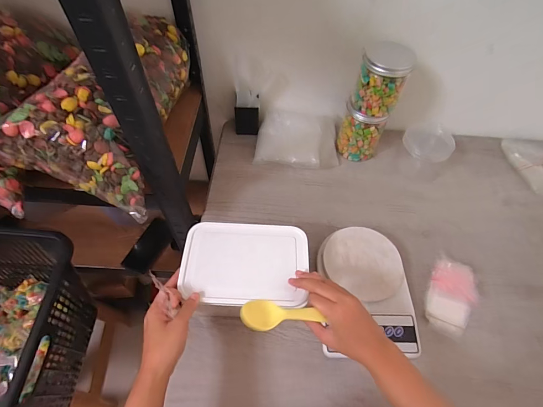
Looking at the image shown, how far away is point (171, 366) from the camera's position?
1.169ft

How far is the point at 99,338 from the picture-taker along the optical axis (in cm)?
102.2

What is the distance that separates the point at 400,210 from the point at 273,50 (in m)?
0.432

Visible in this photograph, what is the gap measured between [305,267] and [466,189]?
447mm

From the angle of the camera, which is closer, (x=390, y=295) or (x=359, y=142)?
(x=390, y=295)

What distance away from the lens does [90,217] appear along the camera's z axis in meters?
0.858

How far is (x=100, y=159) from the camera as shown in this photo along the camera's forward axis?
1.407 ft

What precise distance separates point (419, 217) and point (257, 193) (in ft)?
1.114

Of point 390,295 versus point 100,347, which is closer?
point 390,295

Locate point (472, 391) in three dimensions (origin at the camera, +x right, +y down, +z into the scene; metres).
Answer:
(0.298, 0.279, 0.460)

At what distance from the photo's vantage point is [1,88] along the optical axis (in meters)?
0.475

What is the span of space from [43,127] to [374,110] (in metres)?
0.535

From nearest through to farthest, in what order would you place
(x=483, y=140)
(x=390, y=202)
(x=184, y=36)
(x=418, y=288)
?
(x=418, y=288), (x=184, y=36), (x=390, y=202), (x=483, y=140)

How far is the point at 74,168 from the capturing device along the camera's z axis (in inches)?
17.29

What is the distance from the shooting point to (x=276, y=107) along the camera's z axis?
733 millimetres

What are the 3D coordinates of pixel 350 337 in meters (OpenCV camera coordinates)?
(0.093, 0.158, 0.366)

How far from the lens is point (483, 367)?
1.553 ft

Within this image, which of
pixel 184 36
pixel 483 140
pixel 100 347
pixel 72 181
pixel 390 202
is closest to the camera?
pixel 72 181

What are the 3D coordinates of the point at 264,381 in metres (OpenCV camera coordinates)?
(-0.010, 0.260, 0.452)

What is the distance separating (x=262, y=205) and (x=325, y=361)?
307mm

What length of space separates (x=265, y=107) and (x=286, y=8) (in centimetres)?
20.3

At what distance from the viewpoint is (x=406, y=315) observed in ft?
1.624

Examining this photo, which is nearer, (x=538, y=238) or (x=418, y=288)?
(x=418, y=288)
